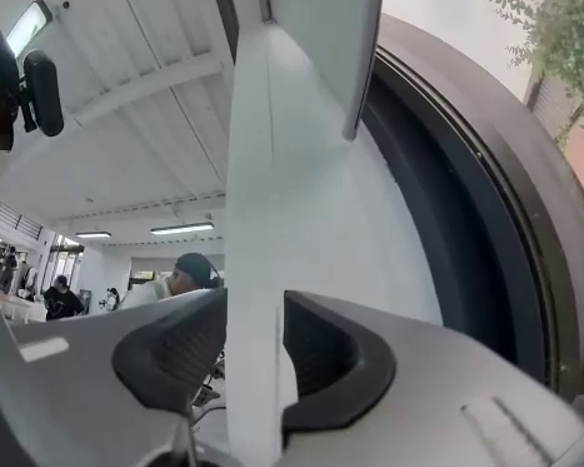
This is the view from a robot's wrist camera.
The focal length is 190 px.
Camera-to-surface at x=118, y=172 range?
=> 1744 mm
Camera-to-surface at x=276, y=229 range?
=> 225 mm
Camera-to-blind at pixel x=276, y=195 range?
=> 242 mm
